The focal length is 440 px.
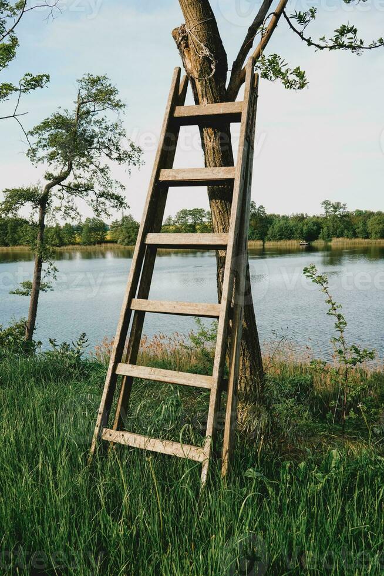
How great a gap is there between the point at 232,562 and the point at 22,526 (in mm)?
1151

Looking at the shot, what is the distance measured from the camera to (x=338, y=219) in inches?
2997

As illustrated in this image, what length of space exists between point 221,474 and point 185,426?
23.8 inches

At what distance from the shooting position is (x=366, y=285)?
78.9 feet

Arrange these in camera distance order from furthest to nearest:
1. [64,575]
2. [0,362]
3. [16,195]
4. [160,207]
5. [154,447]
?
[16,195] → [0,362] → [160,207] → [154,447] → [64,575]

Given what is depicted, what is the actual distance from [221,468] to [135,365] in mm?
965

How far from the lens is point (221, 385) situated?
3.01 m

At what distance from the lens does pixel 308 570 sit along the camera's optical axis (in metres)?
2.09

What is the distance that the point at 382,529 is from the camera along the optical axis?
242cm

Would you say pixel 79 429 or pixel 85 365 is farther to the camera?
pixel 85 365

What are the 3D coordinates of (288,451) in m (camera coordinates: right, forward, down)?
(0.85, 3.93, 1.45)

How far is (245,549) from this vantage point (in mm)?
2180

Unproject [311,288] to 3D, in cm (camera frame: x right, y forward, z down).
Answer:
(689, 2561, 2)

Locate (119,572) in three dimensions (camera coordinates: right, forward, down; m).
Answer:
(-0.34, 2.11, 1.35)

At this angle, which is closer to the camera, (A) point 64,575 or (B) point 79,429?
(A) point 64,575

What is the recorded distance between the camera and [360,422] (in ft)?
17.2

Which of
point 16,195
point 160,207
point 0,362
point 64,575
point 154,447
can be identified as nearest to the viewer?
point 64,575

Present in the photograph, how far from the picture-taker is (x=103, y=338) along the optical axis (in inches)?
534

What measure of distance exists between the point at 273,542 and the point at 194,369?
12.0ft

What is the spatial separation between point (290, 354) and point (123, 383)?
573cm

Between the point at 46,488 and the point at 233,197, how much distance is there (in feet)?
7.43

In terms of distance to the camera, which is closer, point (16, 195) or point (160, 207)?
point (160, 207)

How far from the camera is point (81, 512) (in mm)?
2463
